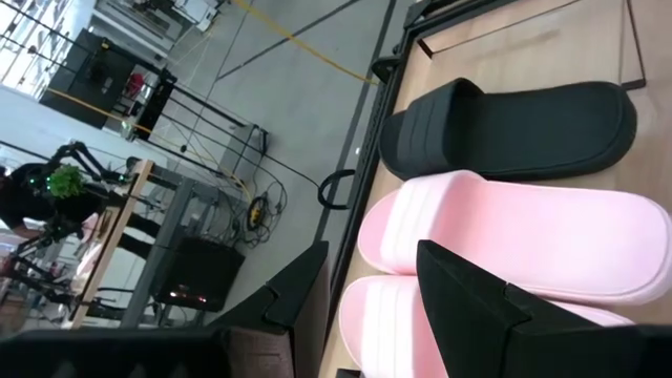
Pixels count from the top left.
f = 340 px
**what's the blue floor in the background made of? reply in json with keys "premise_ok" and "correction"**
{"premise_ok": false, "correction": "the floor is grey, not blue"}

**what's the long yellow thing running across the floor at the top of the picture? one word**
cable

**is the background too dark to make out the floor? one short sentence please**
no, the room is bright enough that the grey floor is easy to see.

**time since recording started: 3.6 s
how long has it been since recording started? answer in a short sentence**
it's been 3.6 seconds since recording started.

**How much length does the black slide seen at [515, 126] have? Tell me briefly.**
It's 238 mm long.

